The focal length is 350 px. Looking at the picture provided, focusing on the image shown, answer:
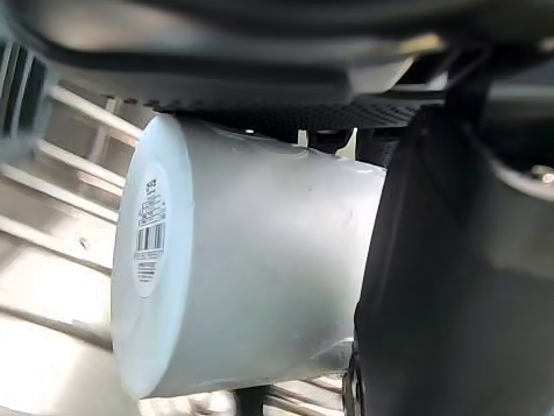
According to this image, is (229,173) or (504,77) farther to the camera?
(229,173)

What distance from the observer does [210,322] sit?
6.8 centimetres

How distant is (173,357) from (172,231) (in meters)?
0.025

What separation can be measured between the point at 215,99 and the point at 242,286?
3.6 cm

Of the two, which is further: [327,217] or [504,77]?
[327,217]

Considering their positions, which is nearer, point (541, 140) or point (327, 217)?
point (541, 140)

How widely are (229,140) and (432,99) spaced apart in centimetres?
4.1

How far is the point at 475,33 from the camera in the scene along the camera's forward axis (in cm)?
4.5

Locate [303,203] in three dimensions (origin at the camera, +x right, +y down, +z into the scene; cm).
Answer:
(0.6, -0.1, 7.8)

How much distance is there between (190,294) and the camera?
66mm

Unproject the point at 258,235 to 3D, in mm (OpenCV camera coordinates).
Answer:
(-4, 6, 72)

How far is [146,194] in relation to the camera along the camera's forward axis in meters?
0.084

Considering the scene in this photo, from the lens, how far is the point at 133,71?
54mm

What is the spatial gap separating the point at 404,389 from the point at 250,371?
0.033 metres

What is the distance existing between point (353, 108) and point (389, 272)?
0.110 feet

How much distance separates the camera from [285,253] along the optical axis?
74 mm

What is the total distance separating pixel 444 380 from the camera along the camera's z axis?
0.177 feet

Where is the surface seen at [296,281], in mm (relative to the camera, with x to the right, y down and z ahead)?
(4, 16, 74)

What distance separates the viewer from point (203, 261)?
6.7 centimetres

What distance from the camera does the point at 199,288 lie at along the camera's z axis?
6.7 cm
